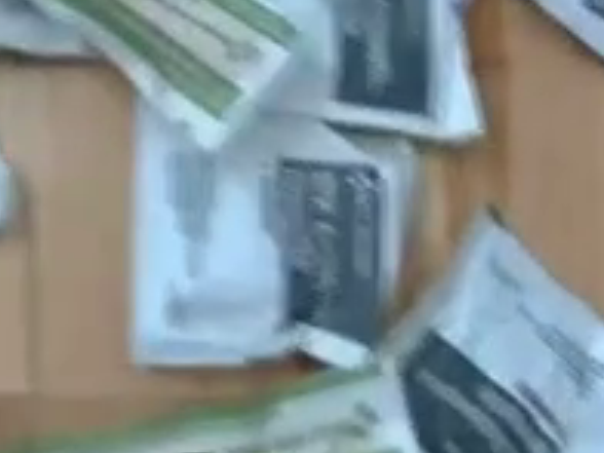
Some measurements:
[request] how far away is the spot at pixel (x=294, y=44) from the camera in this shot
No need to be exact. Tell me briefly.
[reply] 19 centimeters.
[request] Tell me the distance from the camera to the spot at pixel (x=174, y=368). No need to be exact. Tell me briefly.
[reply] 17 centimeters or so.
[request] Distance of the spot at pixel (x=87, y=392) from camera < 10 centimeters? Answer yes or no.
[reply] No.
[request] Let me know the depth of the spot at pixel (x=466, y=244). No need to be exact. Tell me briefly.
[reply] Estimated at 20 centimeters.
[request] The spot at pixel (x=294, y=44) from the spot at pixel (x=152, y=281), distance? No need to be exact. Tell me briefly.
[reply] They're about 5 centimeters apart.
